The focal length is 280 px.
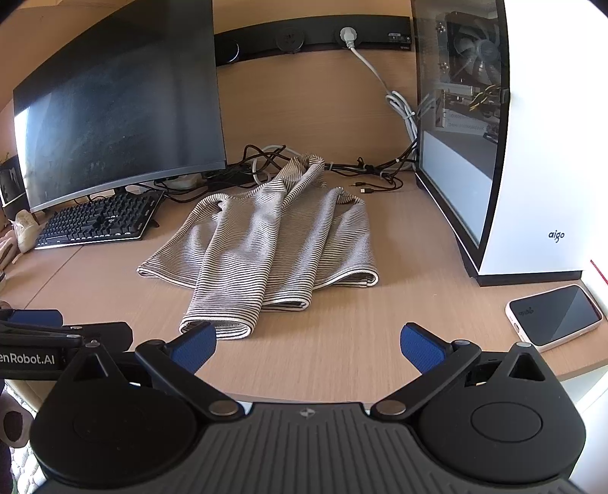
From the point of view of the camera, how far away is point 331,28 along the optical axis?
444mm

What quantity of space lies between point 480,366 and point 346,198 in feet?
1.380

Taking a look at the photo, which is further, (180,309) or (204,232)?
(204,232)

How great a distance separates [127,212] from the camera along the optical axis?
0.490 m

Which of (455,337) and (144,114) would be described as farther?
(144,114)

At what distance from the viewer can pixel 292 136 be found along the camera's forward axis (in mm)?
605

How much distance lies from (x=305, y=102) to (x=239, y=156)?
0.204m

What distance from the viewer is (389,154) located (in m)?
0.603

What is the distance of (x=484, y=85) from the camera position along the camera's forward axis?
221mm

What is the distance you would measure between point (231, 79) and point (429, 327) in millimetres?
630

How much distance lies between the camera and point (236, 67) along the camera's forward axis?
52.0cm

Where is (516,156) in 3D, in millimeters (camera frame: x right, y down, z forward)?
(197, -99, 200)

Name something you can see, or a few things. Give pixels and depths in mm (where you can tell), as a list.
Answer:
- phone [555, 317]
- white computer case [532, 152]: 192 mm
- black cables [274, 160]

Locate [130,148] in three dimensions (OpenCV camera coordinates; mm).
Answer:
(-361, -231, 463)

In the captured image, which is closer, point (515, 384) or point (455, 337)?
point (515, 384)

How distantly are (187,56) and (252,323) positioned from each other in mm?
461

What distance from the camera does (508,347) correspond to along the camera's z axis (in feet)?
0.728

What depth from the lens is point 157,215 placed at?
0.556 metres
